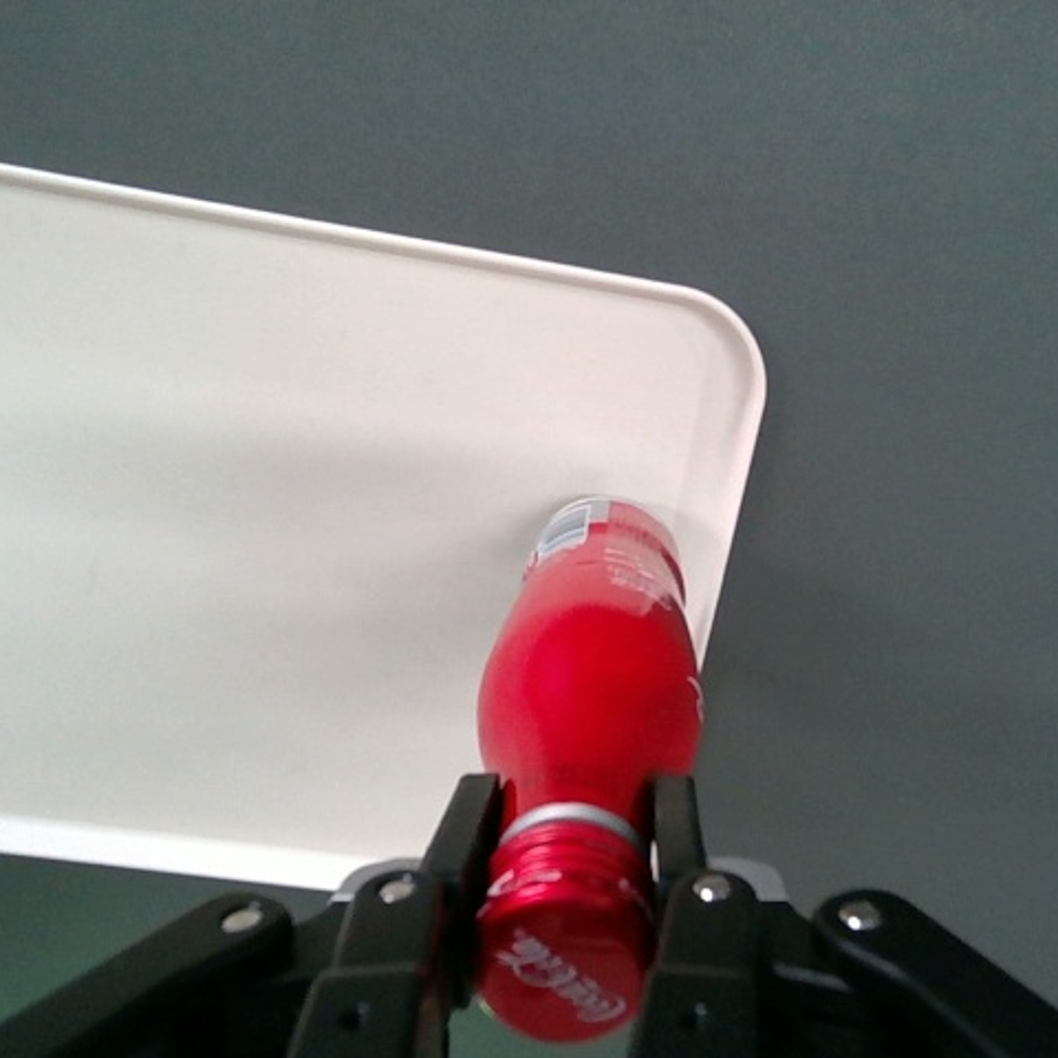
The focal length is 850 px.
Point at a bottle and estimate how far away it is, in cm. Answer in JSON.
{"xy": [591, 693], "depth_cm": 15.8}
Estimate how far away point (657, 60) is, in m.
0.251
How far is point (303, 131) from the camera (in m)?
0.253
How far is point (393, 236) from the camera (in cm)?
26.5
